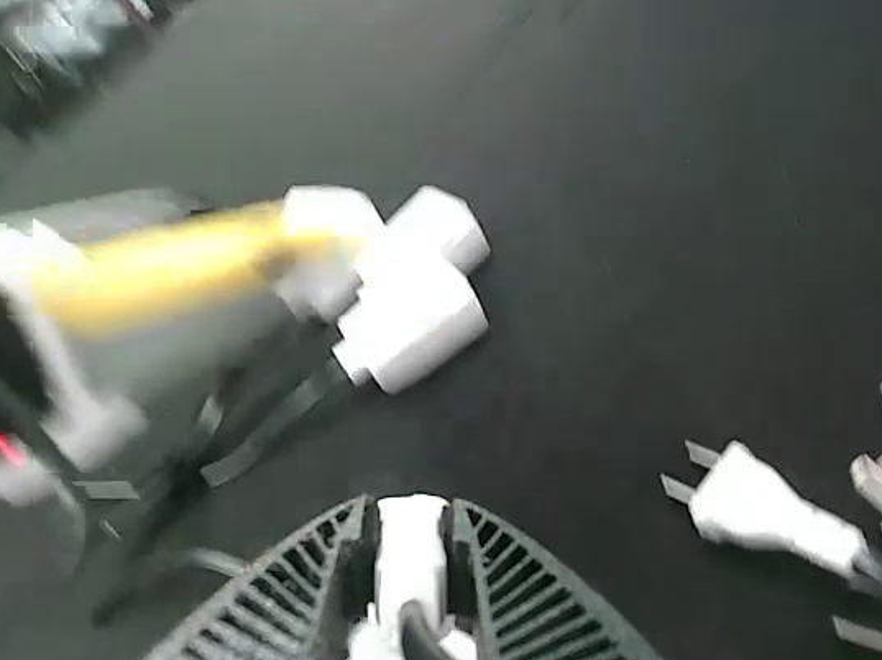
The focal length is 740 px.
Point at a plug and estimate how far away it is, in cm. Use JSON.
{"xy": [743, 504], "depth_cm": 19.6}
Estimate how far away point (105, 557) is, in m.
0.289
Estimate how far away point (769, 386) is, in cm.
21.6
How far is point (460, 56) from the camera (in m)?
0.371
